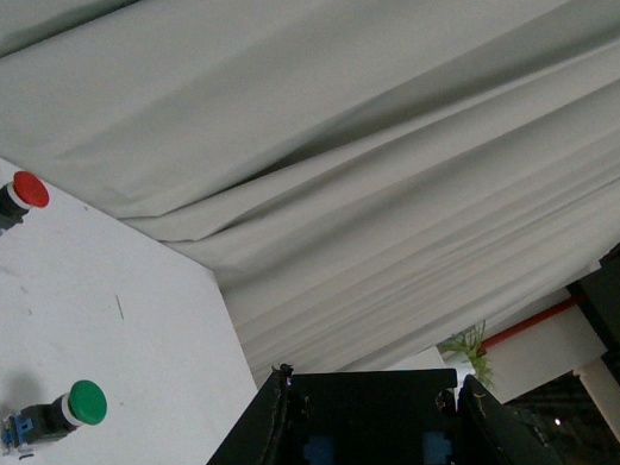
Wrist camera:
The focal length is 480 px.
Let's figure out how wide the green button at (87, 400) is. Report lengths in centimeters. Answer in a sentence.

The real-world width of the green button at (87, 400) is close to 3.1 cm.

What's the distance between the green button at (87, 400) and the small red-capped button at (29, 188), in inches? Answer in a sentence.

The vector from the green button at (87, 400) to the small red-capped button at (29, 188) has a length of 8.2 in.

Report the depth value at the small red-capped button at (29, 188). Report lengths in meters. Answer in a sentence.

Relative to the camera, the small red-capped button at (29, 188) sits at a depth of 0.440 m.

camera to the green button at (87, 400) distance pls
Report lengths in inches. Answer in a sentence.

The green button at (87, 400) has a depth from the camera of 15.1 in.

